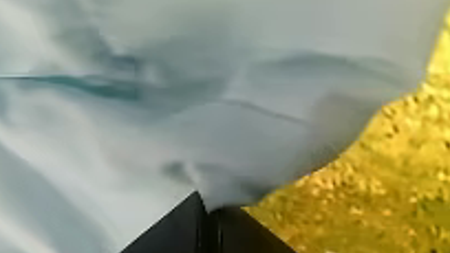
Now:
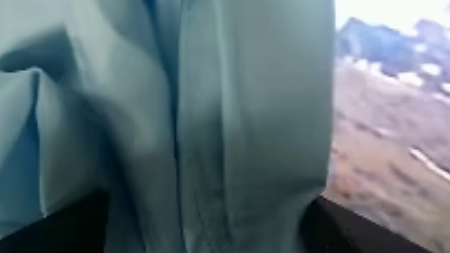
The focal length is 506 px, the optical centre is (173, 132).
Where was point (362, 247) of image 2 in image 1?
on the gripper
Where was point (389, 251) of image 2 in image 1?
on the gripper
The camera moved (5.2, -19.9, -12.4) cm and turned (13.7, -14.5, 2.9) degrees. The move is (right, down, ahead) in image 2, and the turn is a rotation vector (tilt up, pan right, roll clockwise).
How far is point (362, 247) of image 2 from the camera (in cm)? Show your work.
Match in image 1: it moves with the camera, so can't triangulate
Depth by eye ≈ 12.1 cm
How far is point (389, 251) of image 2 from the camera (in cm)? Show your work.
Match in image 1: it moves with the camera, so can't triangulate
Depth by eye ≈ 11.7 cm
